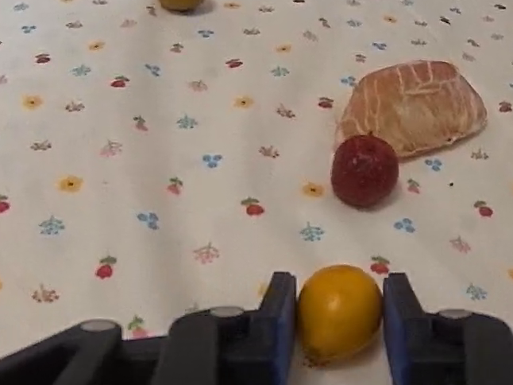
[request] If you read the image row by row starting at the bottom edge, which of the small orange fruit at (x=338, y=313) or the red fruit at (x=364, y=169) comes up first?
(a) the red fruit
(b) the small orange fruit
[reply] b
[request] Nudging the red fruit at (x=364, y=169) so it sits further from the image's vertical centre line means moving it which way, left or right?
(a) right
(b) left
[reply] a
